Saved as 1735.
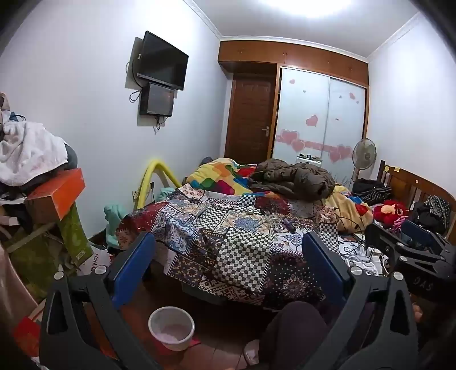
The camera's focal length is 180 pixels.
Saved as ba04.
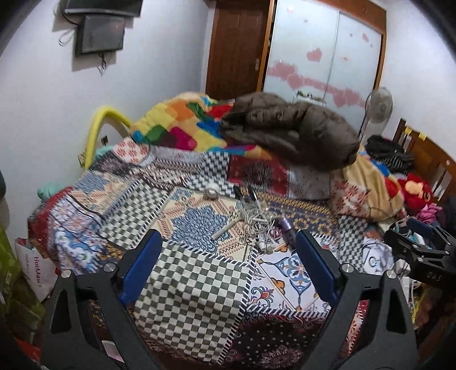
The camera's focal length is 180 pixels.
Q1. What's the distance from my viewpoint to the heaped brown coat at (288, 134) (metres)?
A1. ~0.530 m

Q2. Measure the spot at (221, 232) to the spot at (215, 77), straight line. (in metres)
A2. ~2.786 m

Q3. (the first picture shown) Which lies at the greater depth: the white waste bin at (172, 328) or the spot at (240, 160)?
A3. the spot at (240, 160)

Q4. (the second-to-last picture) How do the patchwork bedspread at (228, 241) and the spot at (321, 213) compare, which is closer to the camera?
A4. the patchwork bedspread at (228, 241)

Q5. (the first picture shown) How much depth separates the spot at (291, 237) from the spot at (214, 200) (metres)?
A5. ~0.431 m

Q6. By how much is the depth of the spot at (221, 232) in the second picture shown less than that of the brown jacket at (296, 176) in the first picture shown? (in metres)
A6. 0.603 m

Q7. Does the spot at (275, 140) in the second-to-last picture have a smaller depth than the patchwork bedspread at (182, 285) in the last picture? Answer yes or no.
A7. no

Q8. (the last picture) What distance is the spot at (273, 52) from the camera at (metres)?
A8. ~1.577 m

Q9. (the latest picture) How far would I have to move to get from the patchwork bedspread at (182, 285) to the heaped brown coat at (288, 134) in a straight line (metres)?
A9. ~0.512 m

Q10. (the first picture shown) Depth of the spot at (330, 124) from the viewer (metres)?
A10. ~2.233 m

